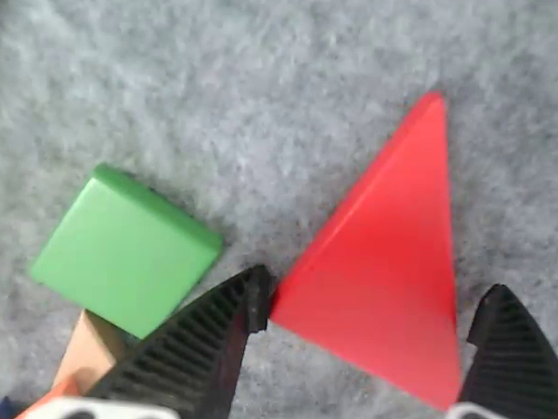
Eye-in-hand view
Prompt: what depth is the green square at pixel (x=126, y=248) at
(Unit: centimetres) A rough figure will do.
Response: About 11 cm

Prompt: From the camera, how far is the grey felt at pixel (x=266, y=80) in centimetres? A rough figure will do.
Response: About 9 cm

Prompt: From where this photo was taken, how far away is pixel (x=250, y=297) in centimetres? A rough figure will do.
Response: About 11 cm

